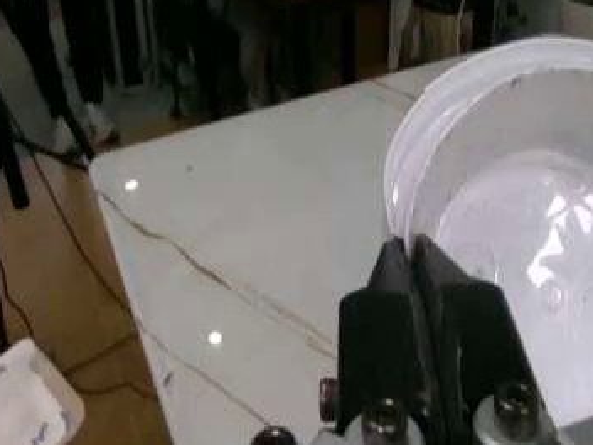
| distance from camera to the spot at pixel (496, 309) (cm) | 10 |
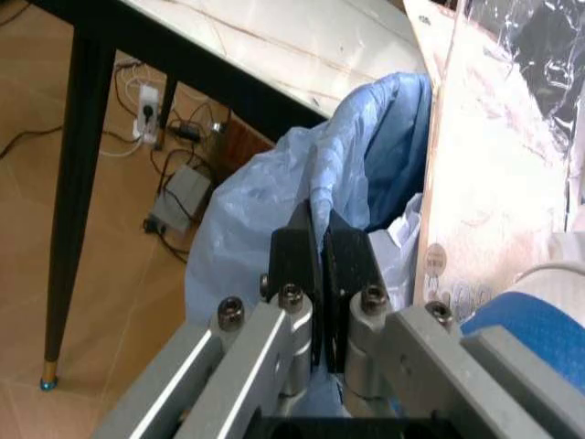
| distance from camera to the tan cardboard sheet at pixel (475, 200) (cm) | 16 |
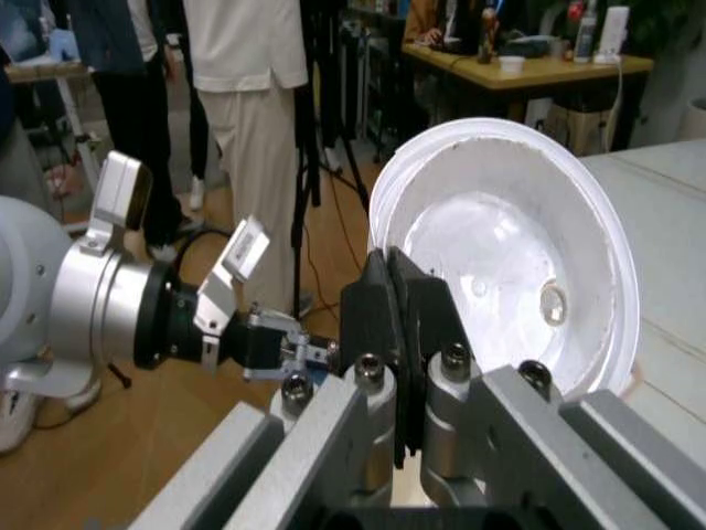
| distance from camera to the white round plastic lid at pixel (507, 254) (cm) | 16 |
